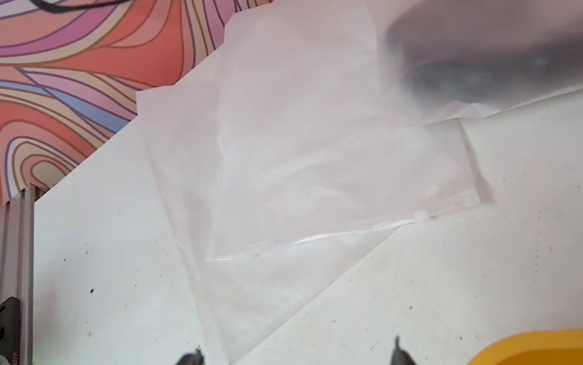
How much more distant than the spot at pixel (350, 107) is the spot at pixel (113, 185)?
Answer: 12.4 cm
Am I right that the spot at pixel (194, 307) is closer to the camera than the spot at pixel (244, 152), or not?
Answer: Yes
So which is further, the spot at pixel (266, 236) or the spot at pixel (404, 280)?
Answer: The spot at pixel (266, 236)
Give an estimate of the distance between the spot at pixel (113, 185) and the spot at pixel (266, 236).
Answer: 27.5 cm
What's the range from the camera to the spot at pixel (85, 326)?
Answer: 41.1 cm
